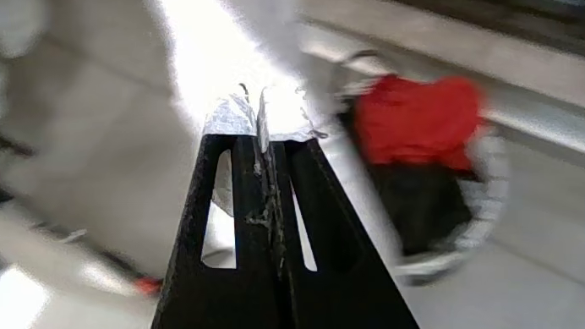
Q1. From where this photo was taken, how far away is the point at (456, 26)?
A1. approx. 1102 mm

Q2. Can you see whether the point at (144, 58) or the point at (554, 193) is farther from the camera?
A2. the point at (144, 58)

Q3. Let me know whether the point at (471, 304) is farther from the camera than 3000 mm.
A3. no

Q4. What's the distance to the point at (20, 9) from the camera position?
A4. approx. 1134 mm

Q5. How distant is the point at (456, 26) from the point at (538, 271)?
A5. approx. 489 mm

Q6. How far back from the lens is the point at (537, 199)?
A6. approx. 1197 mm

